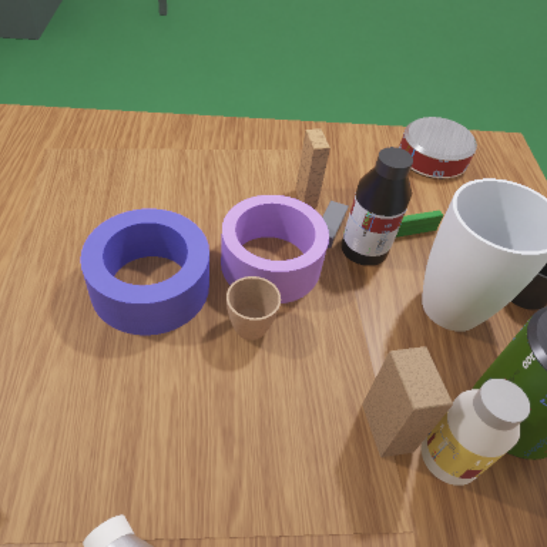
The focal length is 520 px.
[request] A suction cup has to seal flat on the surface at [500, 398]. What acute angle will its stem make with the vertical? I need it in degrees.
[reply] about 0°
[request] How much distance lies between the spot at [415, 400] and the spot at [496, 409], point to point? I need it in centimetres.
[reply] about 4.8 cm
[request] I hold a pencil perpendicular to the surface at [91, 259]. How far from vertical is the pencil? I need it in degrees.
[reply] about 0°
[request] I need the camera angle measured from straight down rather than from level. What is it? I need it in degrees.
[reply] about 40°
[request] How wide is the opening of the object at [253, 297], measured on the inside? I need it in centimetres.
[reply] about 4.3 cm
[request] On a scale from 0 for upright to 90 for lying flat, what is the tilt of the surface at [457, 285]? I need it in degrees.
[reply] about 5°
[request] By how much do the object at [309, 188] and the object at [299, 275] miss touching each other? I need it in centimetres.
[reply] about 4.1 cm
